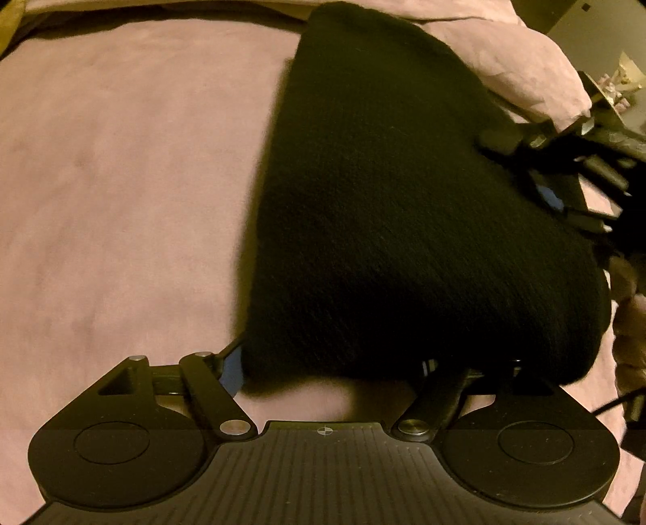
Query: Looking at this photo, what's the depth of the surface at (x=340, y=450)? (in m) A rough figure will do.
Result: 0.06 m
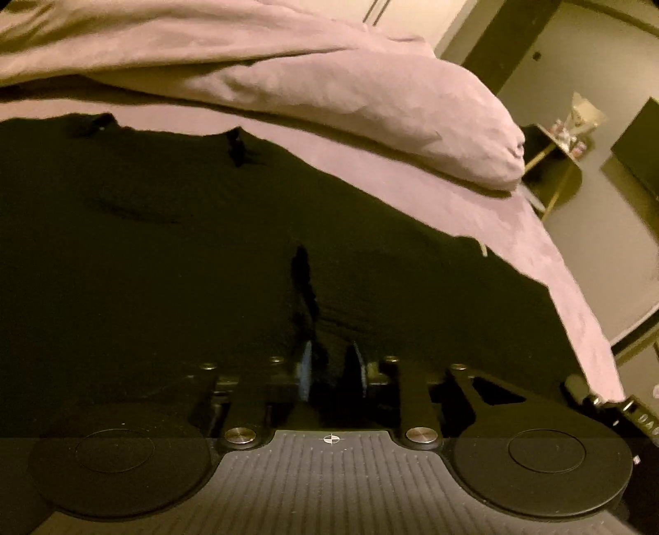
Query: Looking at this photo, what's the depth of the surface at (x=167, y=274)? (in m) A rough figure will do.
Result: 0.16 m
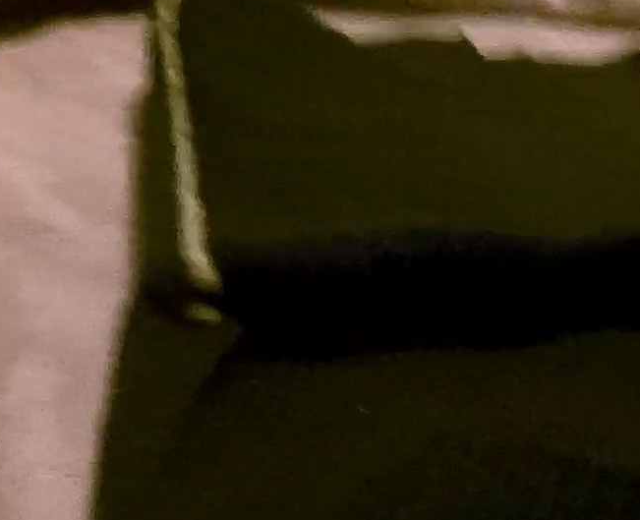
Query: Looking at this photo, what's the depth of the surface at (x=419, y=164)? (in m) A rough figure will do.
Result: 0.29 m
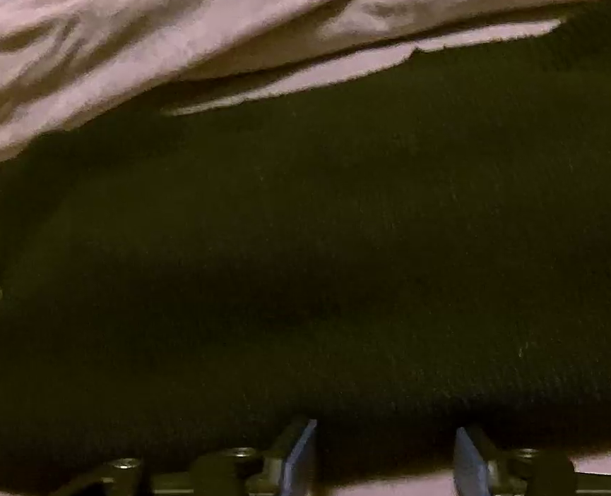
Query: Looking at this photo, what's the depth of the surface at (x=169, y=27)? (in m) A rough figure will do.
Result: 0.47 m
